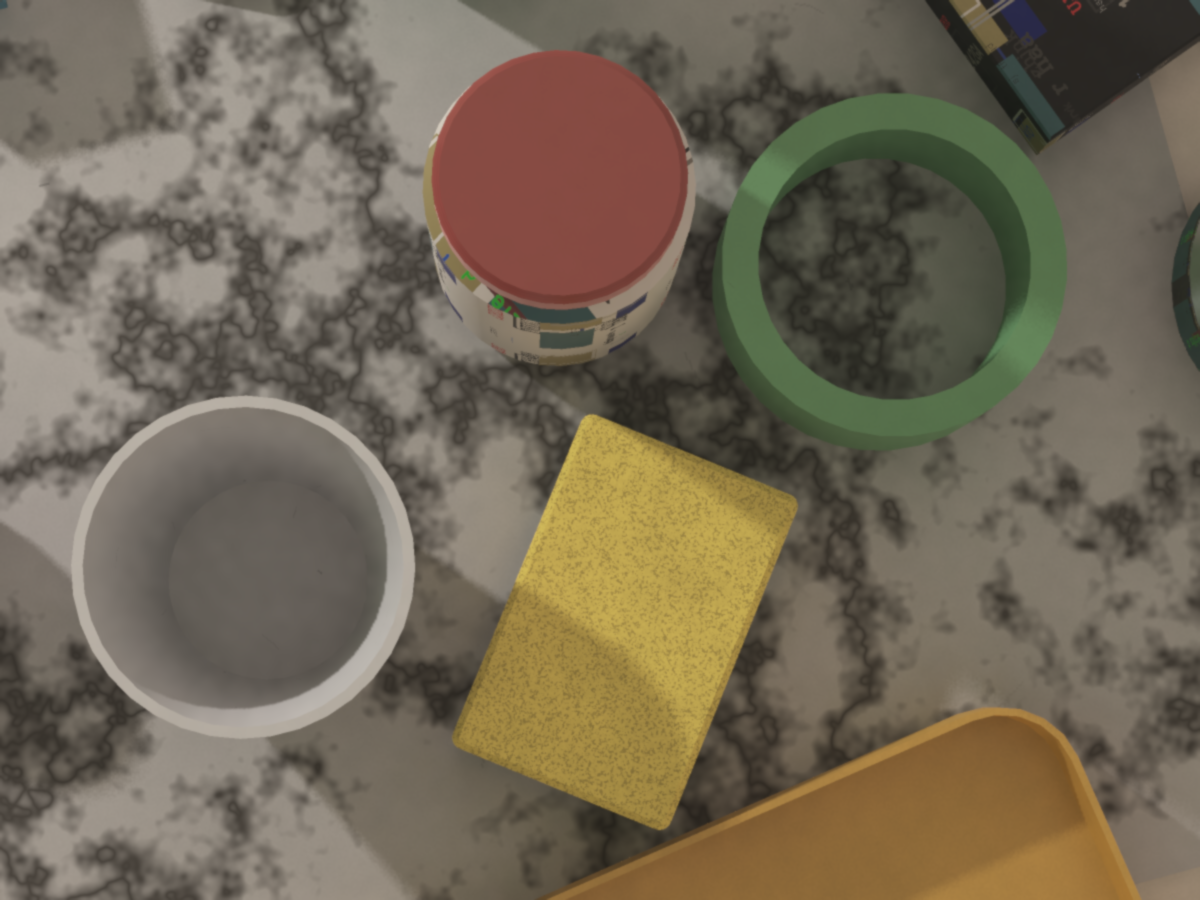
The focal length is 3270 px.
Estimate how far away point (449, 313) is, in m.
0.955
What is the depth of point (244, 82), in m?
0.959
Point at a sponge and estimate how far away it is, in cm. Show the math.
Position in the image: (625, 622)
Edges: (557, 788), (694, 455)
Size in the image = sqrt((694 - 557)**2 + (788 - 455)**2) = 360 px
Real size ~ 10.0 cm
Distance from the camera = focal length * real size / size in the image = 3270 * 10.0 / 360 = 90.8 cm
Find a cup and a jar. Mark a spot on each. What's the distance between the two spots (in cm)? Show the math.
Cup: pixel (243, 567), depth ~ 94.3 cm
Jar: pixel (558, 206), depth ~ 83.0 cm
Offset in the image plane ~ 13.3 cm
Depth offset = 94.3 - 83.0 = 11.3 cm
Distance = sqrt(offset in the image plane**2 + depth offset**2) = sqrt(13.3**2 + 11.3**2) = 17.5 cm
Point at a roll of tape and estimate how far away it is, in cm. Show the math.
Position in the image: (956, 161)
Edges: (828, 442), (953, 105)
Size in the image = sqrt((953 - 828)**2 + (442 - 105)**2) = 359 px
Real size ~ 10.2 cm
Distance from the camera = focal length * real size / size in the image = 3270 * 10.2 / 359 = 92.9 cm
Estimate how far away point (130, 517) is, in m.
0.894
